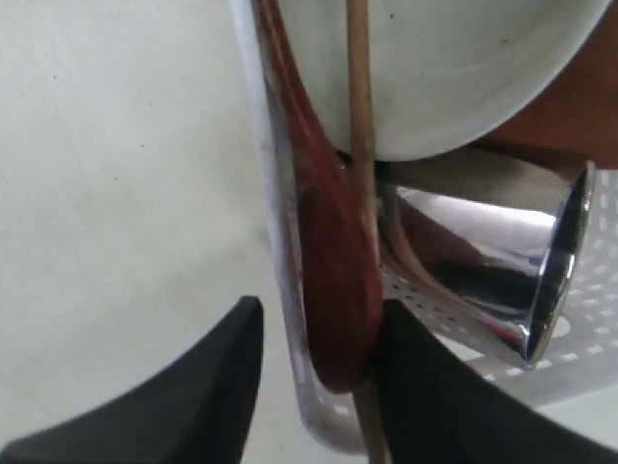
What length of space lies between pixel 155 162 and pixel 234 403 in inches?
4.78

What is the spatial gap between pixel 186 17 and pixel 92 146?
59mm

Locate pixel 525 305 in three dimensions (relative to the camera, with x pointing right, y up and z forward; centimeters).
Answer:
(5.5, -1.9, 12.5)

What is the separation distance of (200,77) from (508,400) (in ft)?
0.500

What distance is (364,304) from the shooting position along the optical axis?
10.9 centimetres

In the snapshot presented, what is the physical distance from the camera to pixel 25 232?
186 millimetres

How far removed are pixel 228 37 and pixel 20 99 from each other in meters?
0.077

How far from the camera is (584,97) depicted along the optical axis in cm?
13.7

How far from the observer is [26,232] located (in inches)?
7.33

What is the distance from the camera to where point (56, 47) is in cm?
16.9

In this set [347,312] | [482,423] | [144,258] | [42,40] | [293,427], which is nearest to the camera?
[482,423]

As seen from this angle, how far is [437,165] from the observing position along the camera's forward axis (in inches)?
5.07

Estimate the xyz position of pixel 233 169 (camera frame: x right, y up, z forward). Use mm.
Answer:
(-30, 25, 194)

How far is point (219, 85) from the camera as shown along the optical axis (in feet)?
0.601

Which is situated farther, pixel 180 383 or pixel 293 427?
pixel 293 427

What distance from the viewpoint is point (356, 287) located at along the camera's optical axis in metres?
0.109

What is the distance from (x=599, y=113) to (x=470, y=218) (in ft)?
0.172

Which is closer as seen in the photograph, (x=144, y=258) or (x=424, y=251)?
(x=424, y=251)

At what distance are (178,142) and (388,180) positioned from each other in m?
0.094

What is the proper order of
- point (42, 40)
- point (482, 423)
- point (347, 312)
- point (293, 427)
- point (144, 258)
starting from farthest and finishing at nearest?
point (293, 427) → point (144, 258) → point (42, 40) → point (347, 312) → point (482, 423)

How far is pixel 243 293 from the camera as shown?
0.698 feet

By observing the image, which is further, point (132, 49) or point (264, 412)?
point (264, 412)

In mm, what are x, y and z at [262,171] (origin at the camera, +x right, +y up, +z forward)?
(-19, 24, 193)
